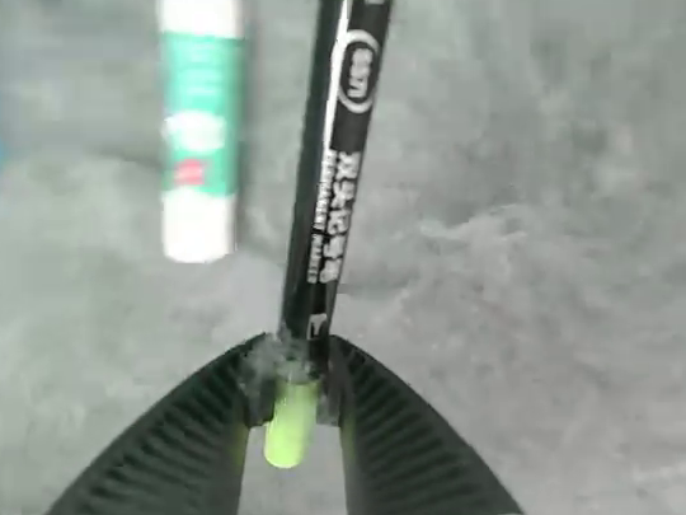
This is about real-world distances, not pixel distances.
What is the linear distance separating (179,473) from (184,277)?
0.436 ft

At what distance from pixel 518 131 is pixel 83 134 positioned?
150 mm

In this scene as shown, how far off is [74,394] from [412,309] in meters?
0.138

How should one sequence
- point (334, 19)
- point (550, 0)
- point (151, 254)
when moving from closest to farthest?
point (334, 19) → point (550, 0) → point (151, 254)

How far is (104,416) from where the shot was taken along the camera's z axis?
0.231 m

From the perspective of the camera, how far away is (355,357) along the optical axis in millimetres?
124

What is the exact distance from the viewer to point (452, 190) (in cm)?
20.6

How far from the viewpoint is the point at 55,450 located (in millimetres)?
235

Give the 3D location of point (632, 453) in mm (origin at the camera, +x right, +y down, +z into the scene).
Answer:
(123, 84, 245)

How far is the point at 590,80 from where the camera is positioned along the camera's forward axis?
0.195 metres

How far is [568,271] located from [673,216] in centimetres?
4.2

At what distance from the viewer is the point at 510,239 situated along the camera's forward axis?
213mm

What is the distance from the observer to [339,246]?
0.107 meters

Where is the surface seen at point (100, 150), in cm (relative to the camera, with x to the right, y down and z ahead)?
(-8.3, -3.7, 19.8)

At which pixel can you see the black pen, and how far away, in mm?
[333, 187], 101 mm

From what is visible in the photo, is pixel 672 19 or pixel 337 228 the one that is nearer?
pixel 337 228

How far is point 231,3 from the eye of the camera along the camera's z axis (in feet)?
0.568

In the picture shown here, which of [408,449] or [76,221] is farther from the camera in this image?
[76,221]
